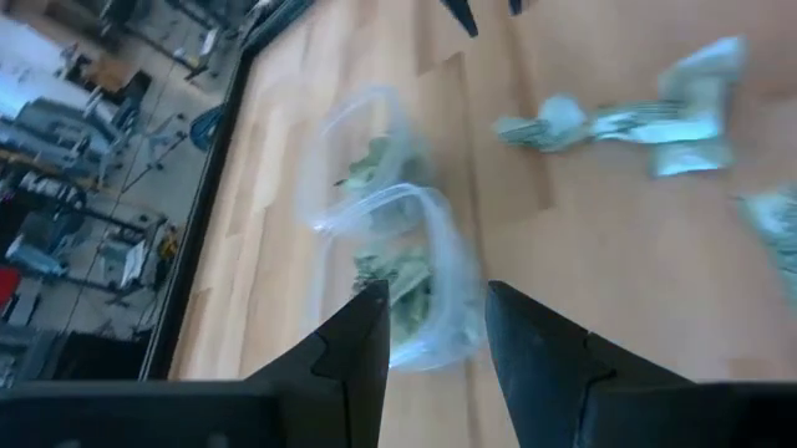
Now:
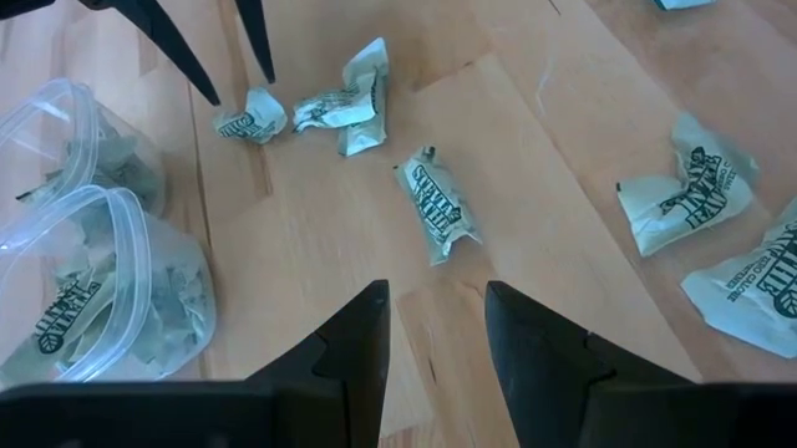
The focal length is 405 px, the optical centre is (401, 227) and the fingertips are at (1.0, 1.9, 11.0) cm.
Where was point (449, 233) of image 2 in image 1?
out of view
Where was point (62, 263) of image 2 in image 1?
[364, 246]
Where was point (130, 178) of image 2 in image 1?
[409, 173]
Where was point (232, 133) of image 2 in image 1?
[516, 139]
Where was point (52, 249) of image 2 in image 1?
[356, 233]
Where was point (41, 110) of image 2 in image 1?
[352, 108]
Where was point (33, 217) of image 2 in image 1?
[354, 204]
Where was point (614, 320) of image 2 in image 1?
out of view
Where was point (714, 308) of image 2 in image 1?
out of view
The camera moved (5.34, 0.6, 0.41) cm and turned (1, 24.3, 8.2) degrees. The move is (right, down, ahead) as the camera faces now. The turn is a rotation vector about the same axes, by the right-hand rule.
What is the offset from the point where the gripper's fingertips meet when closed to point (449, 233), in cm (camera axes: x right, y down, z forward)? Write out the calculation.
Match in image 1: out of view, so can't triangulate
Depth ≈ 16.0 cm
Right of the camera = (x - centre x) · depth / focal length = (449 - 401) · 16.0 / 405 = 1.9 cm
Down from the camera = (y - centre y) · depth / focal length = (233 - 227) · 16.0 / 405 = 0.2 cm
Offset = (right, down, depth) - fingertips = (1.9, 0.2, 16.0) - (1.0, 1.9, 11.0) = (0.9, -1.7, 5.0) cm
Between the fingers? no
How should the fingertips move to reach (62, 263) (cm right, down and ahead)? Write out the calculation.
Match in image 1: (364, 246)
Lens distortion: small
With the camera's turn undone = (364, 246) rotated by (-1, -24.3, -8.2) degrees = (177, 276)
Shift in x = 177 - 62 = 115 px
Pixels from centre = 177 - 401 = -224 px
Depth = (focal length · move right - pixels from centre · move ahead) / shift = (405 · 5.34 - (-224) · 0.41) / 115 = (2162.7 - (-91.84)) / 115 = 2254.54 / 115 = 19.6 cm
Right of the camera ≈ -16.7 cm
Down from the camera ≈ 1.7 cm
Offset = (right, down, depth) - fingertips = (-16.7, 1.7, 19.6) - (1.0, 1.9, 11.0) = (-17.7, -0.2, 8.6) cm
Between the fingers? no
